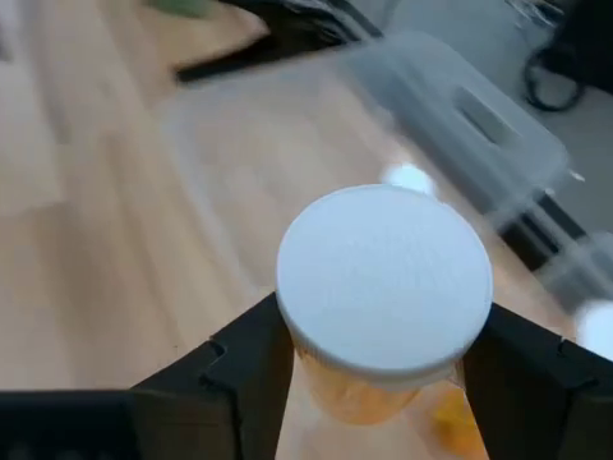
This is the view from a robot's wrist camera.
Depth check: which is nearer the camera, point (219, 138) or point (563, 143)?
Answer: Point (219, 138)
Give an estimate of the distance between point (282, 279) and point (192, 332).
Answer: 0.168 m
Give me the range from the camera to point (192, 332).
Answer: 0.233 m
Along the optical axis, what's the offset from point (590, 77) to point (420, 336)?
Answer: -1.702 m
